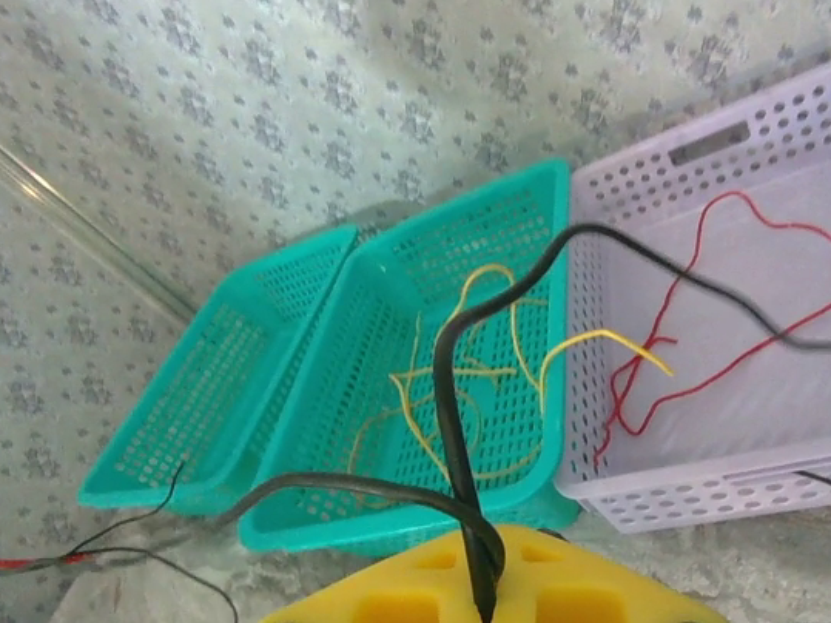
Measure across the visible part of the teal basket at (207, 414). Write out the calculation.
True size ≈ 35.4 cm
Edge pixels: (151, 505), (340, 228)
Apparent size = √((340 − 151)² + (505 − 228)²) = 335 px
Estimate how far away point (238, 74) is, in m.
0.644
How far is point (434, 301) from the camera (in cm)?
67.3
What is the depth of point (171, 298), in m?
0.949
